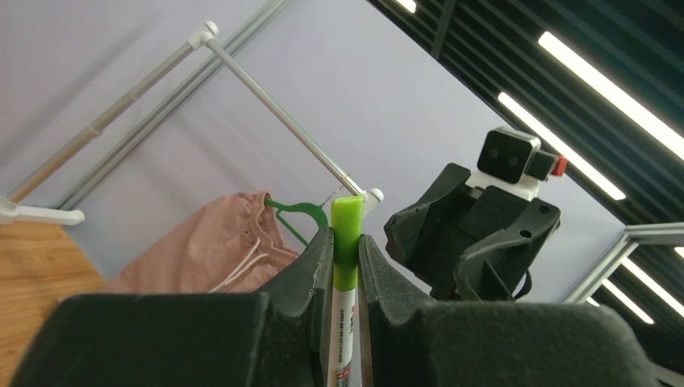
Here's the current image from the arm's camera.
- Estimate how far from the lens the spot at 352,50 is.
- 0.87 m
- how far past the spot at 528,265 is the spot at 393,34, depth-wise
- 0.62 m
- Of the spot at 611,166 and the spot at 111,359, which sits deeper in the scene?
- The spot at 611,166
